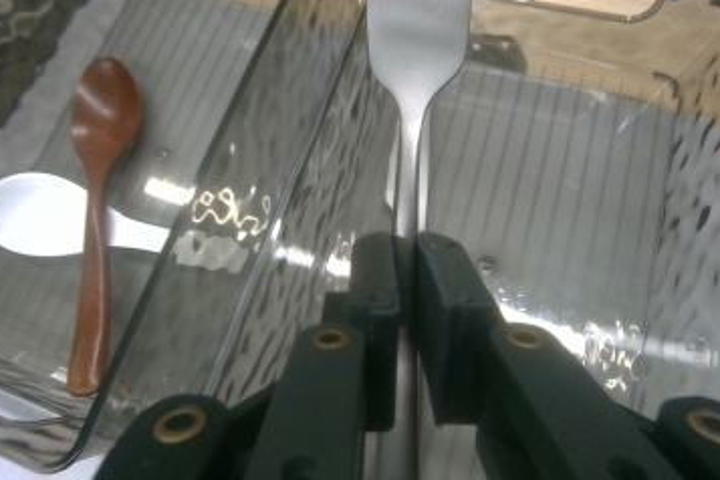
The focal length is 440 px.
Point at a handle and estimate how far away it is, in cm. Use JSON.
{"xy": [89, 353], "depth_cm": 19.4}
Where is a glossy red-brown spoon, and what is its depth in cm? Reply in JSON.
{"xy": [107, 101], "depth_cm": 23.4}
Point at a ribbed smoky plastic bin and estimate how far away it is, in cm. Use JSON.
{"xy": [606, 134], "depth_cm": 22.5}
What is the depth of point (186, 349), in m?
0.18
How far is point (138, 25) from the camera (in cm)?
27.3
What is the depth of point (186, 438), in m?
0.05
